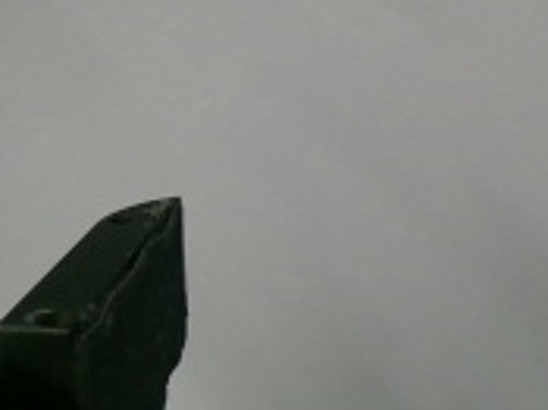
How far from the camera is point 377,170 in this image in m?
0.219

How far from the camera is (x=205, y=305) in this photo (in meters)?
0.202

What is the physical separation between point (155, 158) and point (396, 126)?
0.272ft

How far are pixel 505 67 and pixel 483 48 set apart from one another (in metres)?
0.012

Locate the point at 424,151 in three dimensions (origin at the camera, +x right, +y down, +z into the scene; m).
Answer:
(0.050, -0.017, 0.220)

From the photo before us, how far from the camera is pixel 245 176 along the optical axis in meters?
0.226

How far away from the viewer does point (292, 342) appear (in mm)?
190

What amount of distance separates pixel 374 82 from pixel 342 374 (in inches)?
4.25

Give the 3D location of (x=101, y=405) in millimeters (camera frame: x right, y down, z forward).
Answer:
(-17, 20, 72)

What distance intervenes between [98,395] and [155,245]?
0.022 meters

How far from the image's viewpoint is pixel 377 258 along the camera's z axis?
201mm

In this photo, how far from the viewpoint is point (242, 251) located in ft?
0.689

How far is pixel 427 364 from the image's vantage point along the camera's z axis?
0.590 feet

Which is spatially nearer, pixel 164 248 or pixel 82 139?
pixel 164 248

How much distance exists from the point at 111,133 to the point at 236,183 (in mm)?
54

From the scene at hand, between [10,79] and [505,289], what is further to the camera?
[10,79]

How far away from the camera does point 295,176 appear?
222mm

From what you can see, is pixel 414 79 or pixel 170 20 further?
pixel 170 20

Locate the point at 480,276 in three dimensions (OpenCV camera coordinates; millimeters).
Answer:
(60, 21, 191)

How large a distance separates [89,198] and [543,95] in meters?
0.157

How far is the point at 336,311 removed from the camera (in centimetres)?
19.3

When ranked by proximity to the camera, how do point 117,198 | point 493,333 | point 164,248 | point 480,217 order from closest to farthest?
point 164,248 < point 493,333 < point 480,217 < point 117,198

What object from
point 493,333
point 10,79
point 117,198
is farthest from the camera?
point 10,79
